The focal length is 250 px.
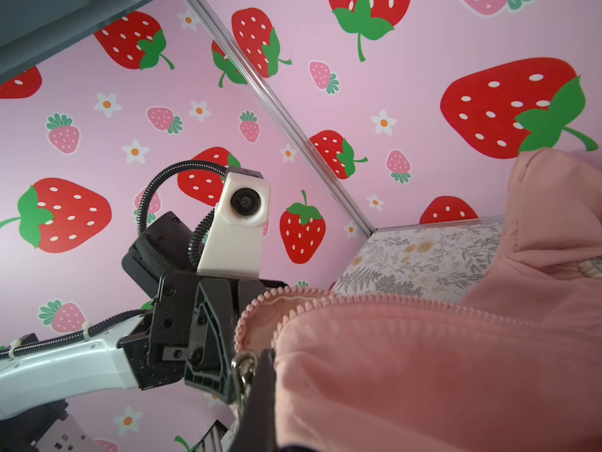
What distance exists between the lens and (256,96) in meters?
0.813

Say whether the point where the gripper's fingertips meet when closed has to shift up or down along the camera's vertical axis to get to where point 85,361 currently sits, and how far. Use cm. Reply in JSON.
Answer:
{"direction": "down", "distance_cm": 7.3}

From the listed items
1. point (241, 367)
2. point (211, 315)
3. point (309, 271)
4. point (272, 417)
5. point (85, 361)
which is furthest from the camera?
point (309, 271)

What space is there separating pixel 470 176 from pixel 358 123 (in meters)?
0.281

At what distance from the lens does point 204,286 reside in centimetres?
16.4

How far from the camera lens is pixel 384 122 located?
0.631m

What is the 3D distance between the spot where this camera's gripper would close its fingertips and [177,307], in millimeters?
109

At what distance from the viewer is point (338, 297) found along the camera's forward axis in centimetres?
10.7

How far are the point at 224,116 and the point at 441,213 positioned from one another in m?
0.670

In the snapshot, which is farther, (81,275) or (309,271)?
(309,271)

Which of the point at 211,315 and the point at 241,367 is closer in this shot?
the point at 241,367

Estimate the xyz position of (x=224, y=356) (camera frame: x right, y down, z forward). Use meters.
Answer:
(-0.039, 0.061, 0.124)

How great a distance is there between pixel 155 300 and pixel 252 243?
78 millimetres

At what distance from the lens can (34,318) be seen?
1.733ft

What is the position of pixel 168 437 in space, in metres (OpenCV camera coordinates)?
(-0.343, 0.508, 0.631)

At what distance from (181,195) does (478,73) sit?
69.9 centimetres

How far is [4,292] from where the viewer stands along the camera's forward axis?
0.508m

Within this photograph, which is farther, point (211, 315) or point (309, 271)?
point (309, 271)

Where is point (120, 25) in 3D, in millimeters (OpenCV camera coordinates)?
(-506, -524, 652)

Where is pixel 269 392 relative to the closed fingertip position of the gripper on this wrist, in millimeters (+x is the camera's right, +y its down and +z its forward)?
(1, -5, -23)

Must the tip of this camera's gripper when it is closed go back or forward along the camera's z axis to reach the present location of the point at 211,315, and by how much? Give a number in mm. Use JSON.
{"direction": "forward", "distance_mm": 56}

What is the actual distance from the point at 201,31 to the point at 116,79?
0.298 metres

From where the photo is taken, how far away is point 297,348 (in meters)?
0.091

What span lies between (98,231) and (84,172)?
0.143 meters

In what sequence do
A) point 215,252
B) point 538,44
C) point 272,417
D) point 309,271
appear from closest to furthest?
point 272,417
point 215,252
point 538,44
point 309,271

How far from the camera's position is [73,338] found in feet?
0.812

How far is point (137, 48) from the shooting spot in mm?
667
